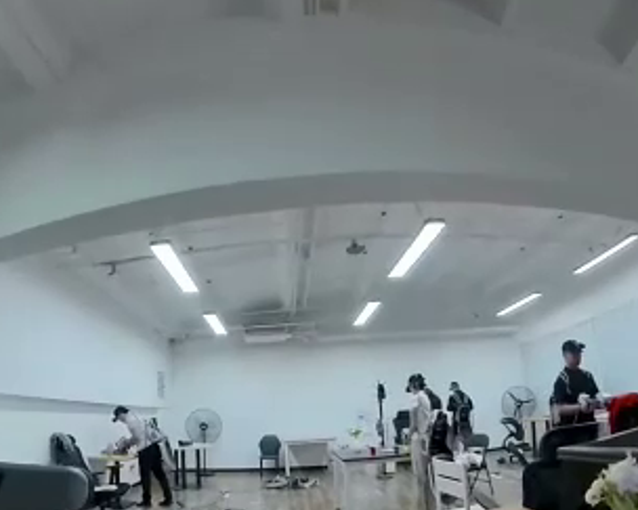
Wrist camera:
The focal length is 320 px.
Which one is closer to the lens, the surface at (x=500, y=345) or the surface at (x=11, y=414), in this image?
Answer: the surface at (x=11, y=414)
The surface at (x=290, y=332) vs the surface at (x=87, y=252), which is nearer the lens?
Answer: the surface at (x=87, y=252)
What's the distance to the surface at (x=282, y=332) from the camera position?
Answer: 5.38 m
